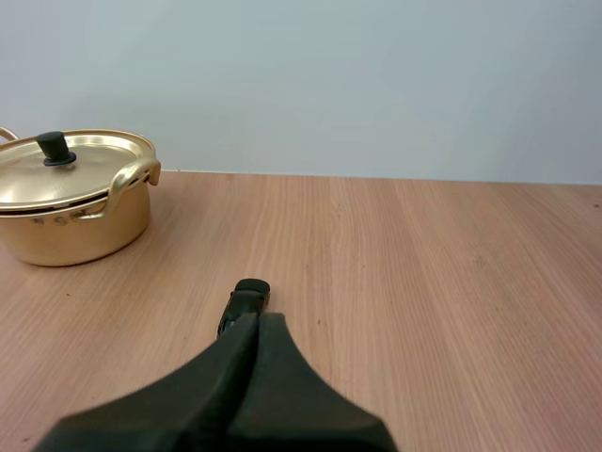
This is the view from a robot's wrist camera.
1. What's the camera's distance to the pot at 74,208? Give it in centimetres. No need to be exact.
28 cm.
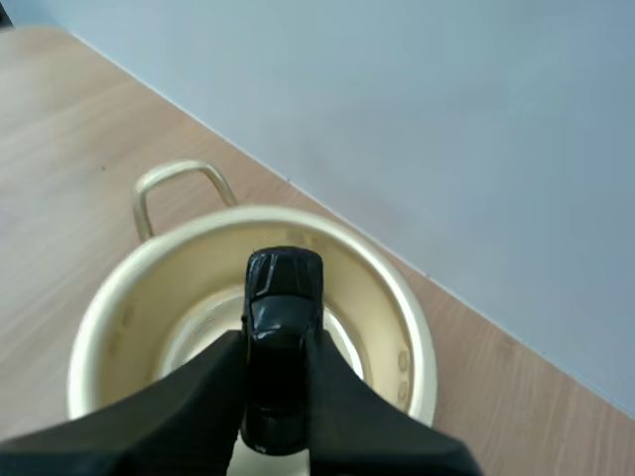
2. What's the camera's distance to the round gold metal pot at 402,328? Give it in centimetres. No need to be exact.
18 cm.
